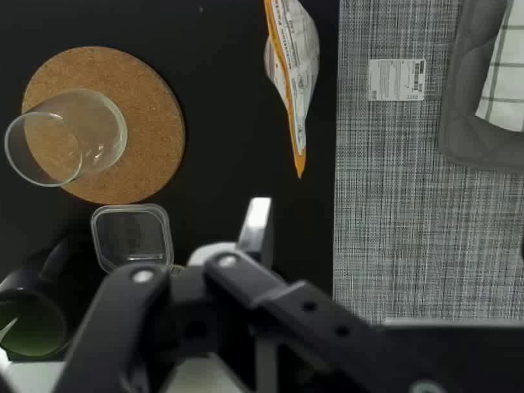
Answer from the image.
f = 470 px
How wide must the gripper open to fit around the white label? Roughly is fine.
61 millimetres.
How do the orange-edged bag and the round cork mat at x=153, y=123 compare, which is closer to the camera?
The orange-edged bag.
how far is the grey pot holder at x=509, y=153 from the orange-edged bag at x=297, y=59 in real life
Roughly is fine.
283 millimetres.
